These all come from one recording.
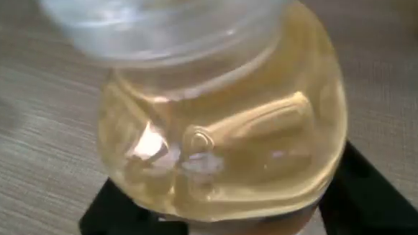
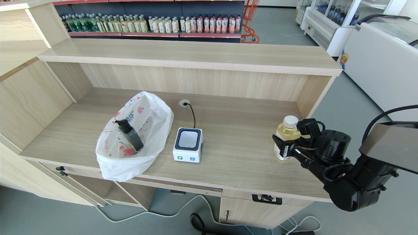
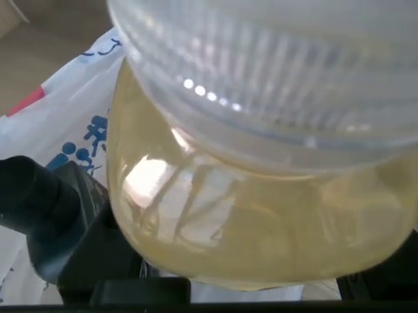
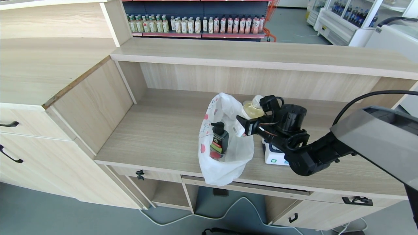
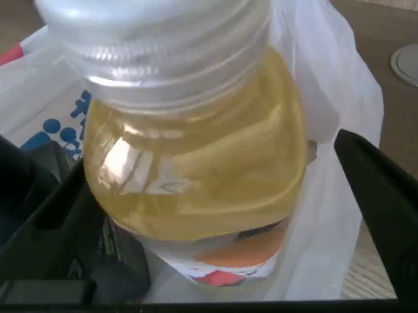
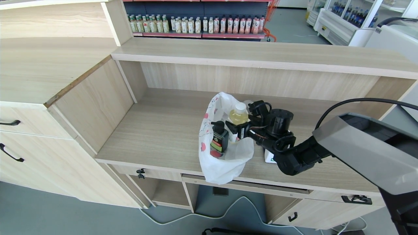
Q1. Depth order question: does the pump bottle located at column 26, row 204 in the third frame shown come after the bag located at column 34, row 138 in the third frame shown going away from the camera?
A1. no

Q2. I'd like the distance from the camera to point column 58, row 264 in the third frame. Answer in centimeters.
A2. around 14.2 cm

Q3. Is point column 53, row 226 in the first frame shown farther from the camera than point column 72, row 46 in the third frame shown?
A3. no

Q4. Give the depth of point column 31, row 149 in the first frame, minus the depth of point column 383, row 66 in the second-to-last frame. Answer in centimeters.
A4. -7.6 cm

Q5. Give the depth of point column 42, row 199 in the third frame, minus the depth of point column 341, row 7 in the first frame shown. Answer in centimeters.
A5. -14.2 cm

